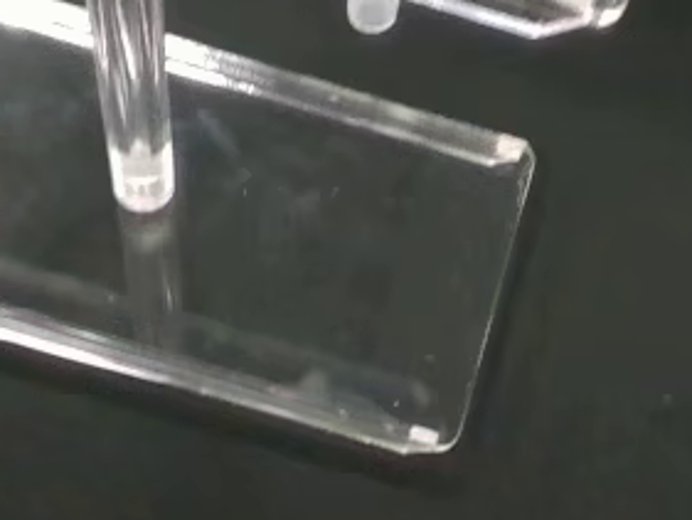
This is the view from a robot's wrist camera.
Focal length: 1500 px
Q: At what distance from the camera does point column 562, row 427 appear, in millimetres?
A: 392
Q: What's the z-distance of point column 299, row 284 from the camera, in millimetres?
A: 402
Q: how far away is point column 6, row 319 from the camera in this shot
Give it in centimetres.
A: 39.3
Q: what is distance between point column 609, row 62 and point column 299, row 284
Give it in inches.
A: 4.7
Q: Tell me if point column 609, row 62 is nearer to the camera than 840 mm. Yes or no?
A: Yes
